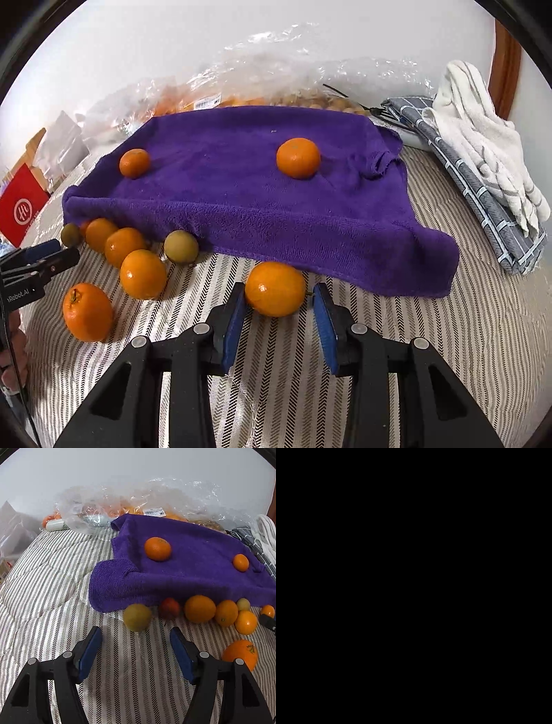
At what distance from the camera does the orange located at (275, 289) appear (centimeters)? 10.3 cm
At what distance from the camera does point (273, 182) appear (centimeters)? 18.8 cm
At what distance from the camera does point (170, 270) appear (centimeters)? 13.8 cm
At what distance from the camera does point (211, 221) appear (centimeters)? 12.7 cm
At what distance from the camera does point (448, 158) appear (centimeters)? 18.2 cm
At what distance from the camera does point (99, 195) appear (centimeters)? 18.3 cm
